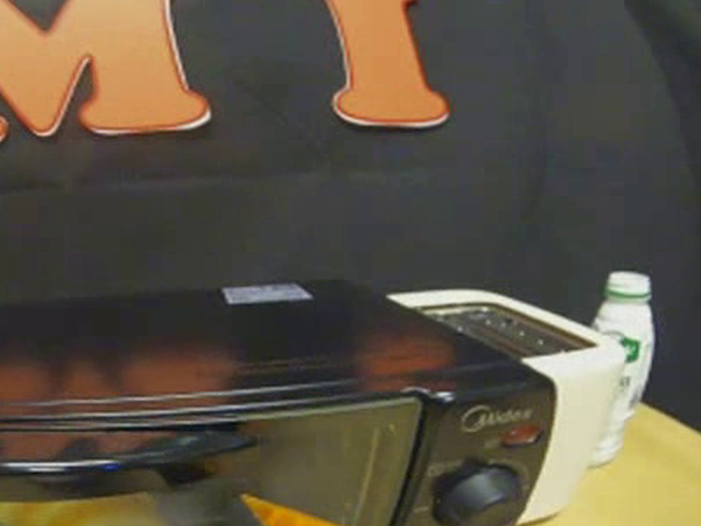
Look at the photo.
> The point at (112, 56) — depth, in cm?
~64.2 cm.
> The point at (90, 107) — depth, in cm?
~64.3 cm.
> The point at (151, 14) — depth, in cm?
~65.1 cm.
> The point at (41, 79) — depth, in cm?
~61.4 cm.
